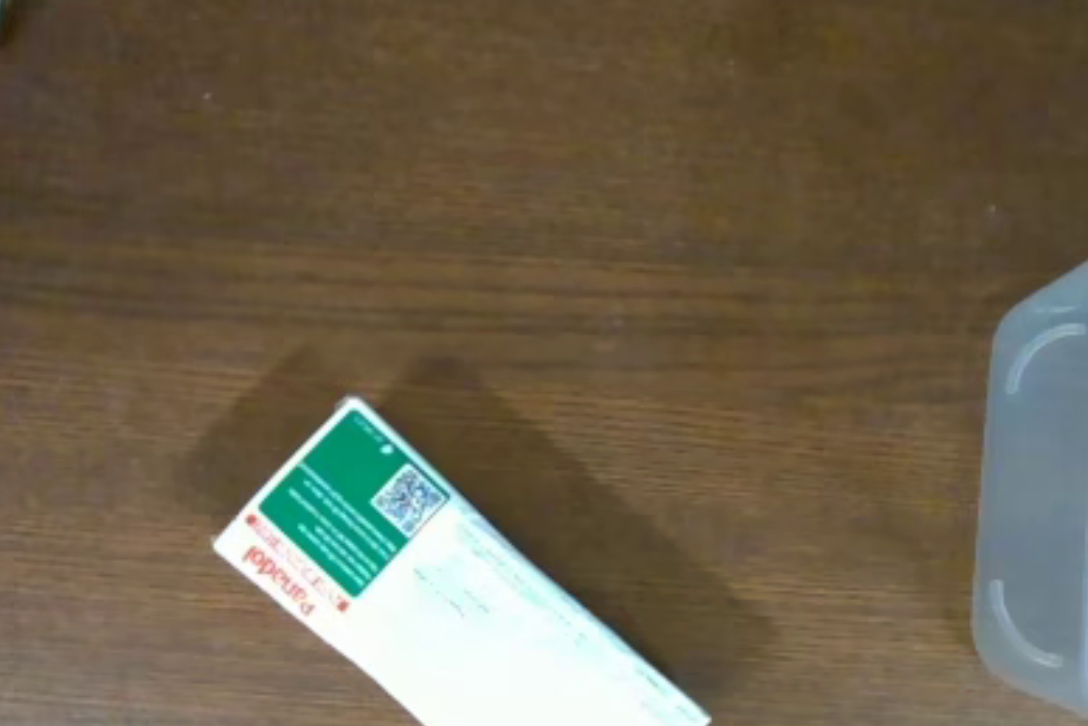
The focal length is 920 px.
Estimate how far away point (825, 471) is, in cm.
26.3
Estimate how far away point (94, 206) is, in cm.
25.1
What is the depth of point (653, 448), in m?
0.260
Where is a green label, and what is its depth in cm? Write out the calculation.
Position in the image: (358, 496)
Endpoints: (306, 551), (401, 451)
Span in the image = sqrt((401 - 306)**2 + (551 - 451)**2) = 138 px
True span ~ 3.3 cm
Distance = focal length * true span / span in the image = 920 * 3.3 / 138 = 22.0 cm
